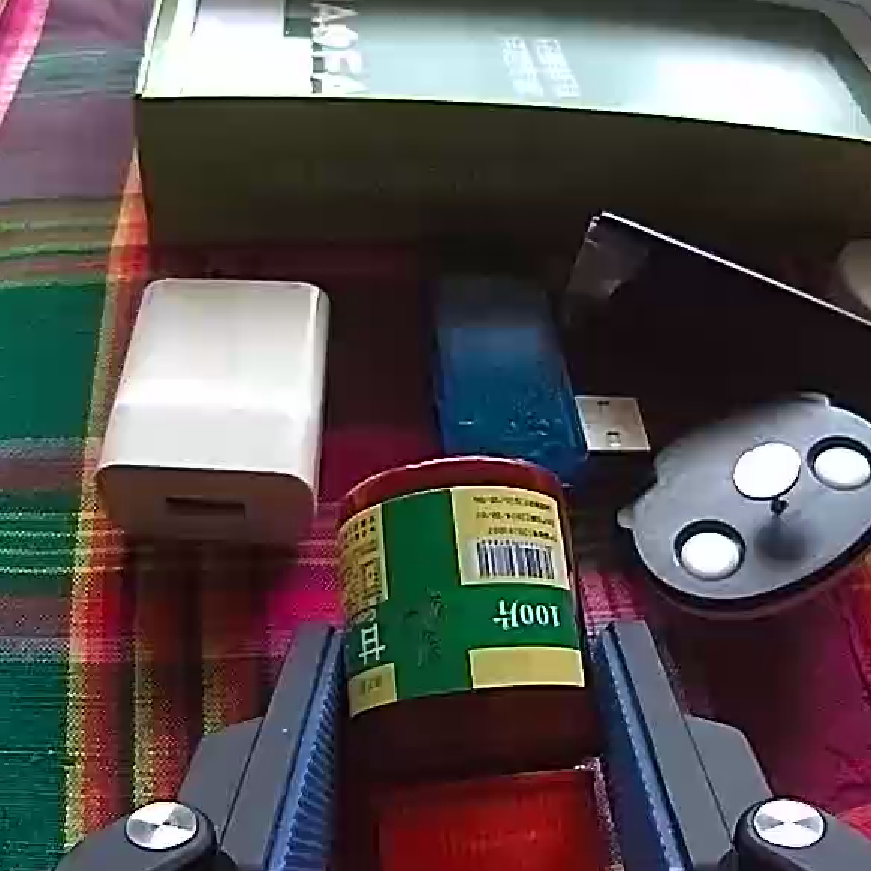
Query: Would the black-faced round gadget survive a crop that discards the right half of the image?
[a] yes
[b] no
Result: b
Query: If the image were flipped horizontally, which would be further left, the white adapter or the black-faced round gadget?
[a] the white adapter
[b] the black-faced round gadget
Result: b
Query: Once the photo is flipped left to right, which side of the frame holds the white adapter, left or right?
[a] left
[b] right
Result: b
